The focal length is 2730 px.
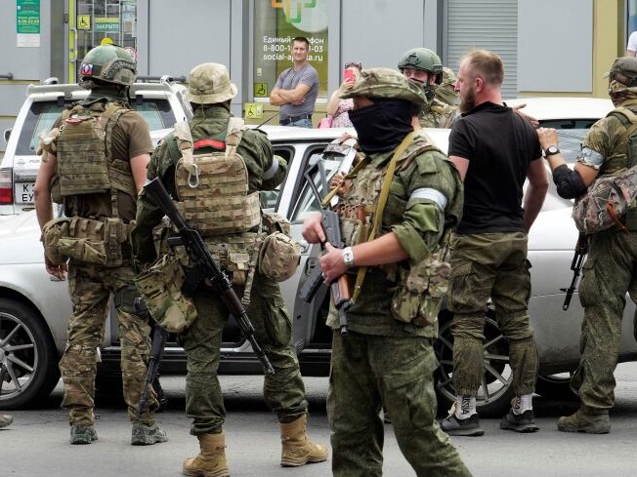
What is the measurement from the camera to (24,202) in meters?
24.4

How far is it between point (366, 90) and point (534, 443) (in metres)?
4.64

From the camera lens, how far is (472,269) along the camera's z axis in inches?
567

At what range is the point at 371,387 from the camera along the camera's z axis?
10.3 metres

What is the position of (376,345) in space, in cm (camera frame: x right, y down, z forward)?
(22, 40, 1013)

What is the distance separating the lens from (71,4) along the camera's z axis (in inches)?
1502

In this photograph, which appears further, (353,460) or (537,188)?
(537,188)

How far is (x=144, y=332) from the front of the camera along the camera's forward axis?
46.9 feet

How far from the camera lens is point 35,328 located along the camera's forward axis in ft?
52.2

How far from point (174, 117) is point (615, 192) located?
10234 mm

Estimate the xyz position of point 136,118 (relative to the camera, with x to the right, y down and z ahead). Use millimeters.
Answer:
(-944, -622, 14125)

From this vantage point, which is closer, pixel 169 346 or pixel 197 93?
pixel 197 93

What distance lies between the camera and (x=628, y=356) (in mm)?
15391

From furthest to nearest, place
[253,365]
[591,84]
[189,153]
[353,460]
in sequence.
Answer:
[591,84]
[253,365]
[189,153]
[353,460]

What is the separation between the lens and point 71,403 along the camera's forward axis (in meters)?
14.4

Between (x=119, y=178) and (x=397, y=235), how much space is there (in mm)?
4559

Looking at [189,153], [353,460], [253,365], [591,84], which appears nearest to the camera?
[353,460]

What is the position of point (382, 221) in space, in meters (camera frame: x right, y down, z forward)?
(0.24, -0.06, 10.15)

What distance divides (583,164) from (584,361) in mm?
1097

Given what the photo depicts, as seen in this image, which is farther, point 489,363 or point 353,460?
point 489,363

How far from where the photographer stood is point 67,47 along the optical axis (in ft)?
125

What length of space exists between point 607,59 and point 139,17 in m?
6.59

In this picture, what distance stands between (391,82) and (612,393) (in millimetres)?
5008
